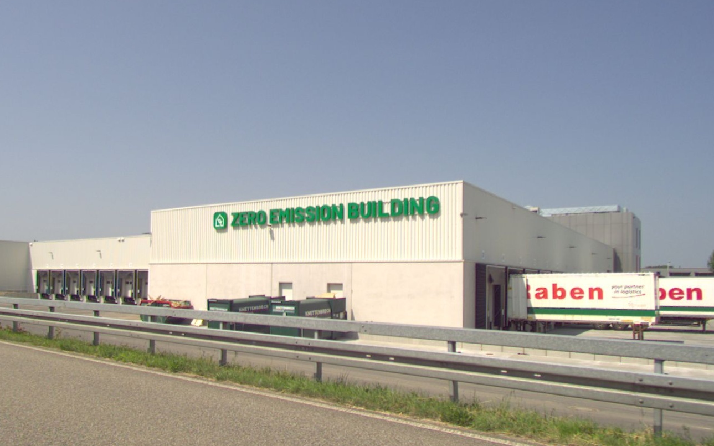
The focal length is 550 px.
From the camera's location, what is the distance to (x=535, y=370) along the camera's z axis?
22389mm

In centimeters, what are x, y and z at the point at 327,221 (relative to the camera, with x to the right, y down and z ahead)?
(-185, -8, 3379)

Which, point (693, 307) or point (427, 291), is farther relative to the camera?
point (693, 307)

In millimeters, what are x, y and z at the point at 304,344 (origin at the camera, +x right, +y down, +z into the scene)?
(-2756, 6276, 28955)

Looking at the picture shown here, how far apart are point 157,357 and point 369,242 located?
1401 centimetres

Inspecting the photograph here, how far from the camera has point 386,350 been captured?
27.9 meters

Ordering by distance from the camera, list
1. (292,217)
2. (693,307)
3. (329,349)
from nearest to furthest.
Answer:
(329,349)
(292,217)
(693,307)

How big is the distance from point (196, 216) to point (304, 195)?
9785 millimetres

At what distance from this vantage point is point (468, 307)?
2979cm

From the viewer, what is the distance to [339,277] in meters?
32.9

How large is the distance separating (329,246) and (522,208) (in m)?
14.8

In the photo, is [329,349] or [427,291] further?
[427,291]

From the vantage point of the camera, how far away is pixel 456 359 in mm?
25190

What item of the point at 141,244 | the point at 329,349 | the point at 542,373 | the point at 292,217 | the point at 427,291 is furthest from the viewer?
the point at 141,244

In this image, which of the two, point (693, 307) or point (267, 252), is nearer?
point (267, 252)

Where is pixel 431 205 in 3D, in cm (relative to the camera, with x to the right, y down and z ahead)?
(391, -91, 3047)

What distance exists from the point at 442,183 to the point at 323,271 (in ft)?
28.5

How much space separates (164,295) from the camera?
4039 centimetres

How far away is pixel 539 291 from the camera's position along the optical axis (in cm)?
3352

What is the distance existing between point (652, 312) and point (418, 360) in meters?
13.8

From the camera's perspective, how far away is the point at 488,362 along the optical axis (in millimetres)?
24597

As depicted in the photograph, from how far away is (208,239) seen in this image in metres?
38.7

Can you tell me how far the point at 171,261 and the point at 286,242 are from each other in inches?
436
